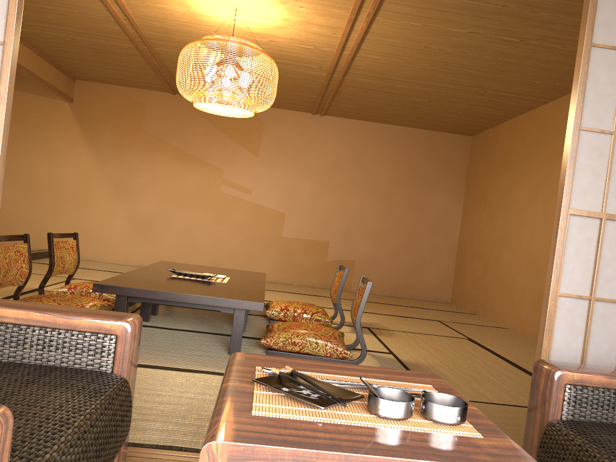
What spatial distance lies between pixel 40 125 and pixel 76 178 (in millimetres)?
878

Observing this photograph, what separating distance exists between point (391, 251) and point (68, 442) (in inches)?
280

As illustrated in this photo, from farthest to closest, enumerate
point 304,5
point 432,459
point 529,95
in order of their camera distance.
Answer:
point 529,95 > point 304,5 > point 432,459

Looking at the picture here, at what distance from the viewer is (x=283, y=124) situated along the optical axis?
768 centimetres

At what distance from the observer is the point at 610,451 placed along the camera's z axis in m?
1.21

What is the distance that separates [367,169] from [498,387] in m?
4.92

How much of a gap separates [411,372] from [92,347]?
0.81 m

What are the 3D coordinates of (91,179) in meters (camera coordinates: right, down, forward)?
(-3.05, -0.87, 7.51)

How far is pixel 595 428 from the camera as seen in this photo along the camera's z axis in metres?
1.36

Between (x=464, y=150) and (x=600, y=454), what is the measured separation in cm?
712

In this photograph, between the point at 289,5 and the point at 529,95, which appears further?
the point at 529,95

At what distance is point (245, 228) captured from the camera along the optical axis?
7.69 metres

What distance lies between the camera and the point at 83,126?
7485 millimetres

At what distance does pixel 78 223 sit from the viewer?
7.52 m

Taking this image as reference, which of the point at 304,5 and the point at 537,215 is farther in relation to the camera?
the point at 537,215

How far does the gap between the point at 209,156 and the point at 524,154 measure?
4180mm

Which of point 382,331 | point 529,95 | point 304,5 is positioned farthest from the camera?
point 529,95

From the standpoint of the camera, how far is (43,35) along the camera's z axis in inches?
221

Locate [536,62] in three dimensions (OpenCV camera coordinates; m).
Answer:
(1.98, -1.54, 4.61)

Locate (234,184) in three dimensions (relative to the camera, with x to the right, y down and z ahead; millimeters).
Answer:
(-1049, -823, 7658)

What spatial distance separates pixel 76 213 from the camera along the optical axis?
7510 millimetres

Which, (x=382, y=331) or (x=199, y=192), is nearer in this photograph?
(x=382, y=331)

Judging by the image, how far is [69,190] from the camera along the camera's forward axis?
7495 mm
